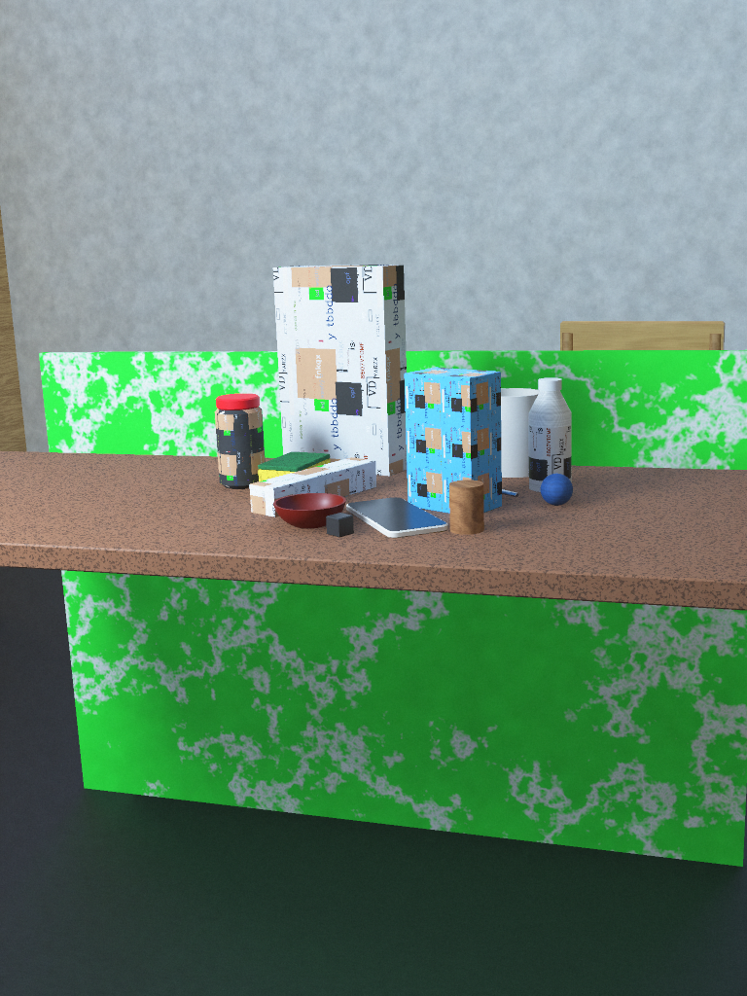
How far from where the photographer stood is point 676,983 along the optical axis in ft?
5.622

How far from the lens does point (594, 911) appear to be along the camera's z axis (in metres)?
1.898

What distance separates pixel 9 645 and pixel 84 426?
4.190 feet

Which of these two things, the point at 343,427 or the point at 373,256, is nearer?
the point at 343,427

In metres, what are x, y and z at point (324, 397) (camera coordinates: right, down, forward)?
(-0.071, -0.145, 1.644)

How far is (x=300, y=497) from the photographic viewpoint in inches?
55.16

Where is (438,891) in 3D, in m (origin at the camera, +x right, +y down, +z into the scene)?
(0.111, 0.678, 1.971)

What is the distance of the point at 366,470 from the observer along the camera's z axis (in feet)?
5.013

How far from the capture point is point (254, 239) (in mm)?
4841

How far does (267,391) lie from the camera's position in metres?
2.056

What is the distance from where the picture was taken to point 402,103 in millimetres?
4448

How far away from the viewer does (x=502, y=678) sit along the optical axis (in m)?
2.058

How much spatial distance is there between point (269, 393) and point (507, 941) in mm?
1008

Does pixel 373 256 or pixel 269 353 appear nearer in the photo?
pixel 269 353

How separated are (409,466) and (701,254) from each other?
305.3 centimetres

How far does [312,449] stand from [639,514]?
0.520 m

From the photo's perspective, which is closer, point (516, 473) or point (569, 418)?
point (569, 418)

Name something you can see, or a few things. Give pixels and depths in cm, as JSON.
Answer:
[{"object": "phone", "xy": [396, 517], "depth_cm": 135.4}, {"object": "ball", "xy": [556, 489], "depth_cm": 139.6}]
